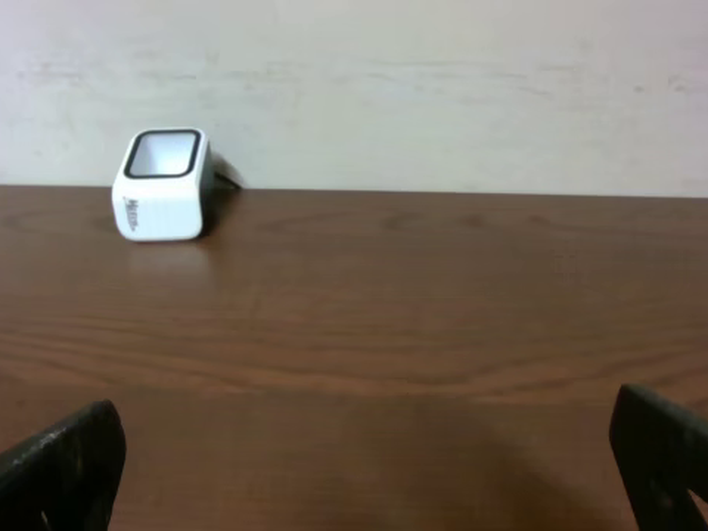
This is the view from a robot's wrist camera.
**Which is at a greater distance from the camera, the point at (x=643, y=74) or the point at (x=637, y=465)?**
The point at (x=643, y=74)

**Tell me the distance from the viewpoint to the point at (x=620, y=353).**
Around 34.5 cm

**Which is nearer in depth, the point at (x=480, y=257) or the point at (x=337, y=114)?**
The point at (x=480, y=257)

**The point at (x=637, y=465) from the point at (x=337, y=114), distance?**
Around 52.4 cm

